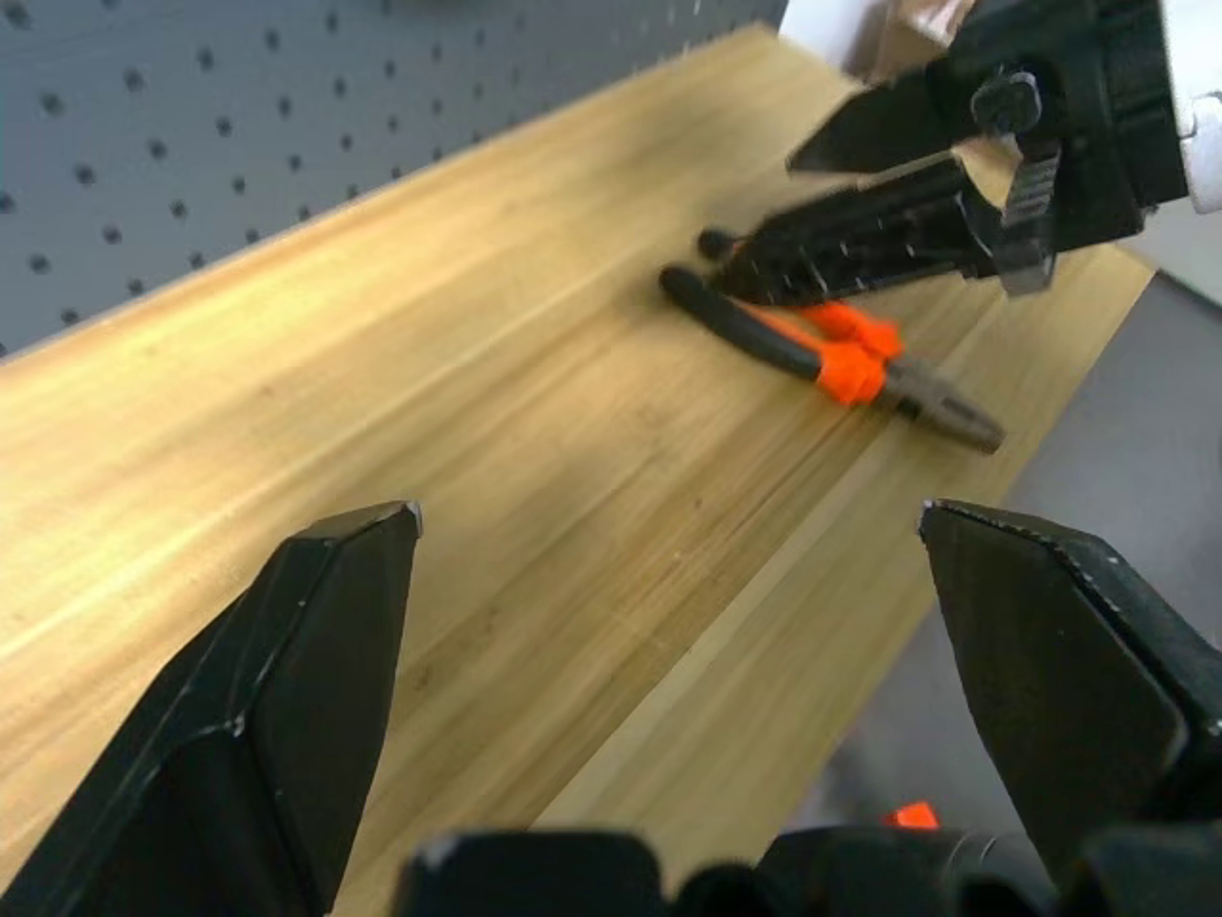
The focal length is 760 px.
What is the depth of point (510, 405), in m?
0.290
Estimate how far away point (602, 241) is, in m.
0.351
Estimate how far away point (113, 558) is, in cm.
22.9
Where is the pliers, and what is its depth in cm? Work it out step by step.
Position in the image: (863, 367)
Opposite edges: (661, 279), (979, 409)
Span in pixels = sqrt((979 - 661)**2 + (409 - 279)**2) = 344 px
True span ~ 14.3 cm
Depth = focal length * true span / span in pixels = 760 * 14.3 / 344 = 31.6 cm
